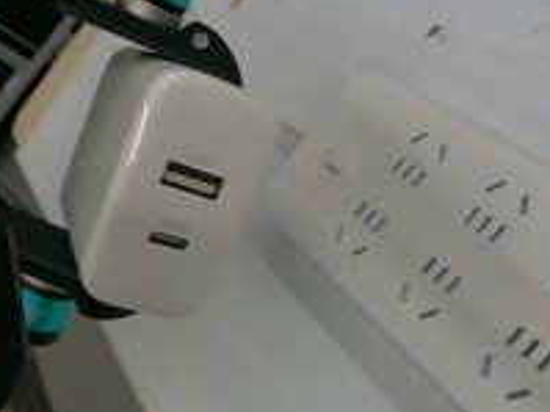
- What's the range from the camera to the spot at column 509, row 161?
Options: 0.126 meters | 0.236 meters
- 0.236 meters
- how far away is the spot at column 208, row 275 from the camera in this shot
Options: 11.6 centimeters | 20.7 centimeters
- 11.6 centimeters
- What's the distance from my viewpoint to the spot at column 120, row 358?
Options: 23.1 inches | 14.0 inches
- 14.0 inches
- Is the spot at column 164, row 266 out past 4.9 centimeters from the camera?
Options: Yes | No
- Yes
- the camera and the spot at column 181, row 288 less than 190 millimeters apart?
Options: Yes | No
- Yes
